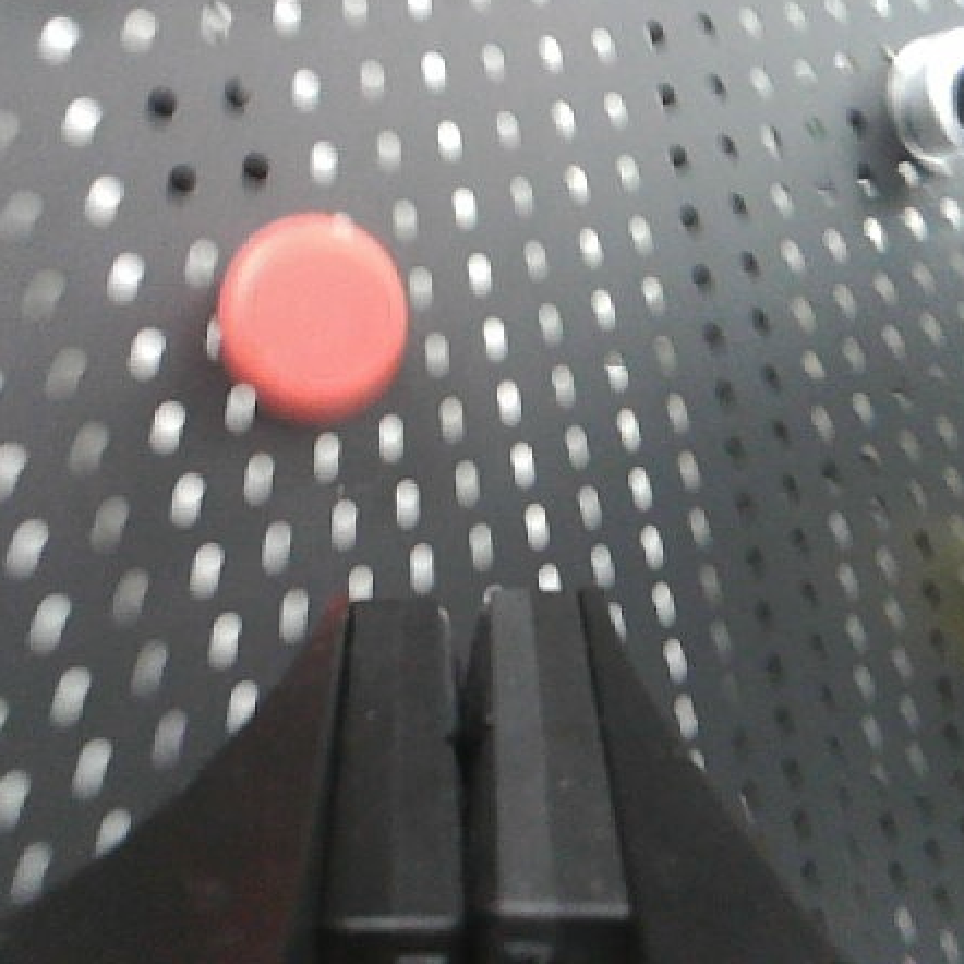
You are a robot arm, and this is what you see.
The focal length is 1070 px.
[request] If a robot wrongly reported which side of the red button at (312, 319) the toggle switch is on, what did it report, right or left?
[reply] left
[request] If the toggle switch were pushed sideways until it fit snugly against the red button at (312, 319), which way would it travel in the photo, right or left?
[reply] left
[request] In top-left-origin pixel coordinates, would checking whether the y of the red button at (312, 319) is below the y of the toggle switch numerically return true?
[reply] no
